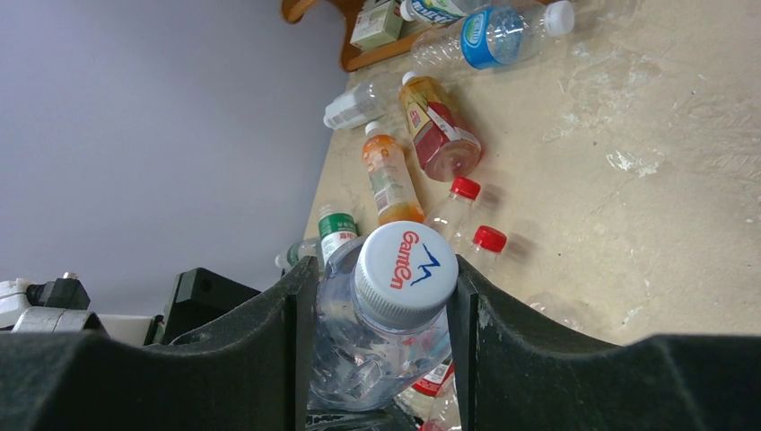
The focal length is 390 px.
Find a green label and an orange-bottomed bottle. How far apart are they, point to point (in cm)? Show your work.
Green label: at (339, 222), depth ~ 65.5 cm
Orange-bottomed bottle: at (397, 204), depth ~ 51.1 cm
Gap in the image plane ~ 9.7 cm
Depth gap = 65.5 - 51.1 = 14.4 cm
Straight-line distance = sqrt(gap in the image plane**2 + depth gap**2) = sqrt(9.7**2 + 14.4**2) = 17.4 cm
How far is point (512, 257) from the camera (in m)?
0.42
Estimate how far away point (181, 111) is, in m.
0.70
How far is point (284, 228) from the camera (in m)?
0.87
